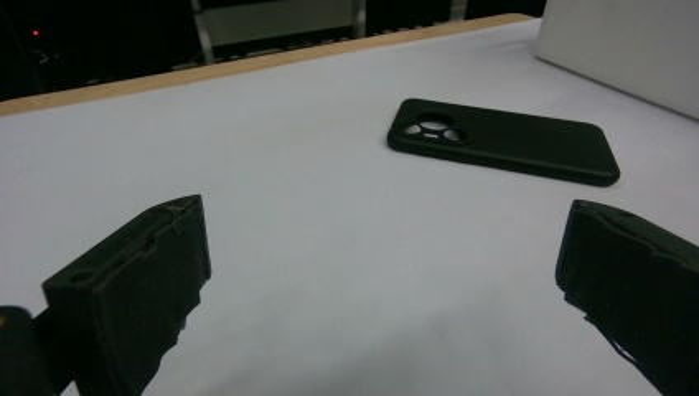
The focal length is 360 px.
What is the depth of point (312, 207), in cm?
22.9
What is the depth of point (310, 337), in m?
0.163
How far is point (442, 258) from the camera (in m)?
0.198
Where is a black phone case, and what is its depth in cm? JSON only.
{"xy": [549, 147], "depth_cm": 26.4}
